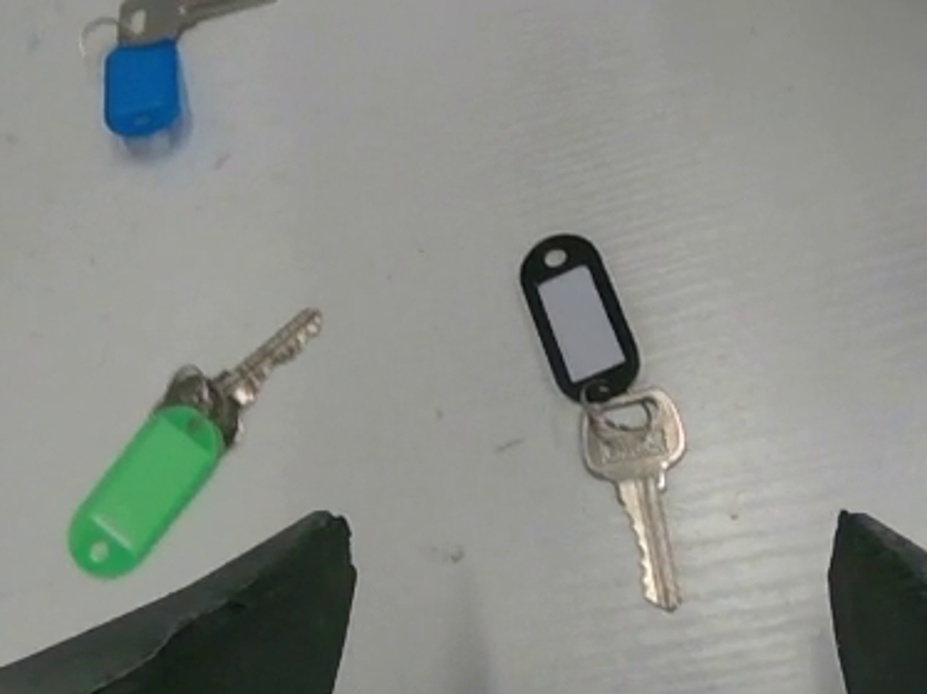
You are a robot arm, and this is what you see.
Input: What lateral direction should the gripper take to retreat from the blue-capped key @ <142, 85>?
Output: right
Input: Moving the black plastic tag @ <568, 286> horizontally to reach the blue-capped key @ <142, 85>: right or left?
Output: left
Input: Would a person carrying the black plastic tag @ <568, 286> over to the green plastic tag @ <172, 457> have to move it toward the right or the left side of the photo?
Output: left
Input: If the green plastic tag @ <172, 457> were slid to the blue-capped key @ <142, 85>, which way would it move in the image, down or up?
Output: up
